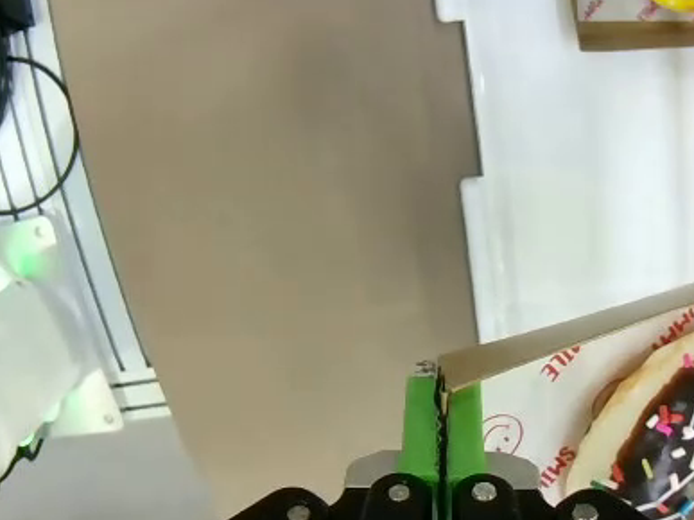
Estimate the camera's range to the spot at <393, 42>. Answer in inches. 15.2 inches.
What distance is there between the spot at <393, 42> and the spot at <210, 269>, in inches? Looks like 7.7 inches.
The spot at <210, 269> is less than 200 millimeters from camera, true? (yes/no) No.
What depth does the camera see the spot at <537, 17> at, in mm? Its depth is about 374 millimeters.
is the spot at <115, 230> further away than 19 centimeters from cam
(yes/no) Yes.
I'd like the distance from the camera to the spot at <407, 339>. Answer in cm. That's 46.4 centimeters.
